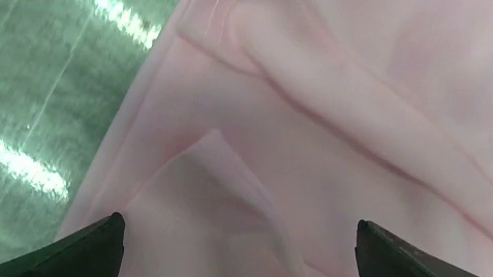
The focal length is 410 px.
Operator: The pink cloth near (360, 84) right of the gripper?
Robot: Yep
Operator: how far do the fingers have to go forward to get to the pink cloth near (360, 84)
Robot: Approximately 5.7 centimeters
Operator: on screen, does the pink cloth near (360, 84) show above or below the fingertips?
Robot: Above
